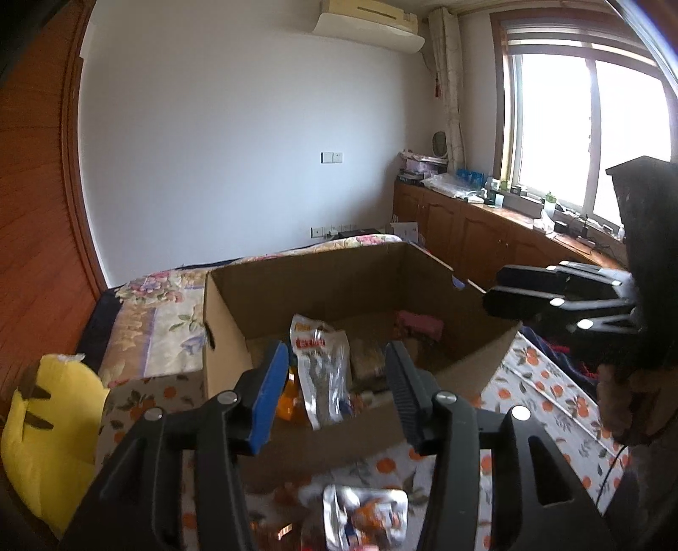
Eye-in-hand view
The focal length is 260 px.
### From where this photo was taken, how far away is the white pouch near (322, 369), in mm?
Roughly 291 millimeters from the viewpoint.

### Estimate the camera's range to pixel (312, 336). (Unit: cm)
Around 32.9 centimeters.

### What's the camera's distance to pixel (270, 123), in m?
Roughly 1.517 meters from the viewpoint.

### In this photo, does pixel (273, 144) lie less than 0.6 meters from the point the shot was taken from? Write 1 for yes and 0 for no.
0

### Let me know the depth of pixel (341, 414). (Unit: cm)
I'd say 25.0 centimeters.

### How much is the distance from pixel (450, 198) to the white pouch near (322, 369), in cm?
It's about 163.7 centimeters.

